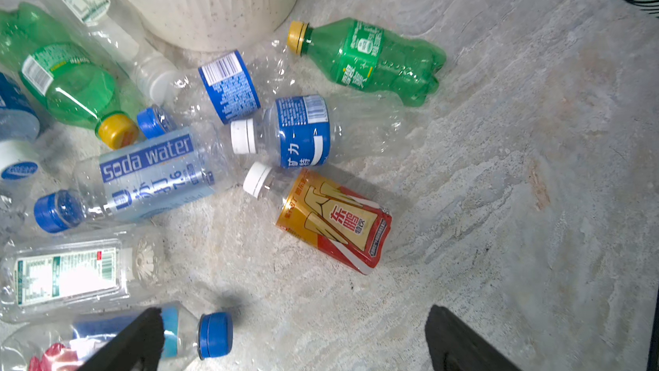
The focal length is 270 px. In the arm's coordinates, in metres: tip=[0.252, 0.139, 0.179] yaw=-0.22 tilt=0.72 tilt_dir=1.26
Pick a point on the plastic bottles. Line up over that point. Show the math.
Plastic bottles: at (149, 175)
Spot straight below the gripper: (277, 271)
Offset right in the image ≈ -0.106 m
Offset up in the image ≈ 0.076 m
Image right, in the arm's axes = (cos(yaw), sin(yaw)) = (cos(-0.22), sin(-0.22)) = (0.976, -0.218)
Image up, in the arm's axes = (-sin(yaw), cos(yaw)) = (0.218, 0.976)
Move = offset right * image right + offset up * image up = -0.106 * (0.976, -0.218) + 0.076 * (0.218, 0.976) = (-0.087, 0.097) m
Target = tip + move = (0.252, 0.139) + (-0.087, 0.097) = (0.165, 0.236) m
Distance to move = sqrt((-0.087)^2 + 0.097^2) = 0.130 m
Lined up before the move (within 0.02 m)? 0.130 >= 0.02, so no
